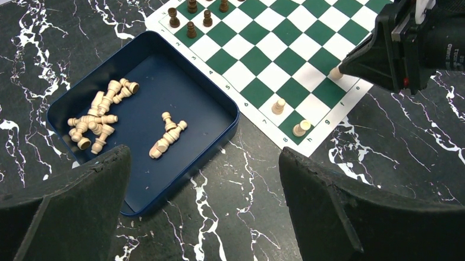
Relative to where the hand is now, is the small cream pawn near <301, 127> left or right?
Right.
What lateral offset do the fingertips have to make up to be aligned with the blue tray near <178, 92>?
Left 0.041 m.
How far should the end effector advance along its axis to be level with the small cream pawn near <301, 127>?
About 0.120 m.
Give me the range from the camera to the blue tray.
About 0.381 m.
